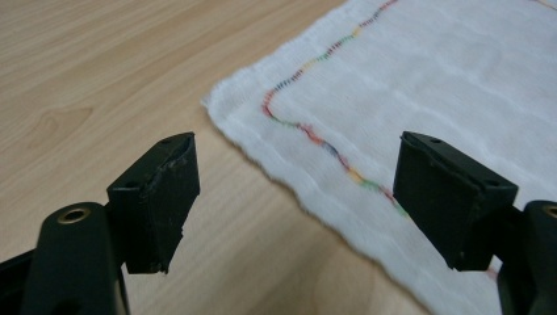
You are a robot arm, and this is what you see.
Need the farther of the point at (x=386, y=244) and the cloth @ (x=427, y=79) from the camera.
cloth @ (x=427, y=79)
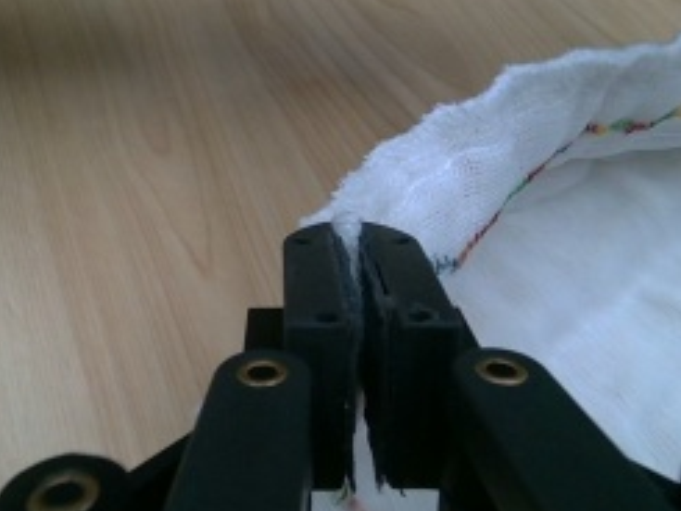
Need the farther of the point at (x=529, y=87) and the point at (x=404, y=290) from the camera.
point at (x=529, y=87)
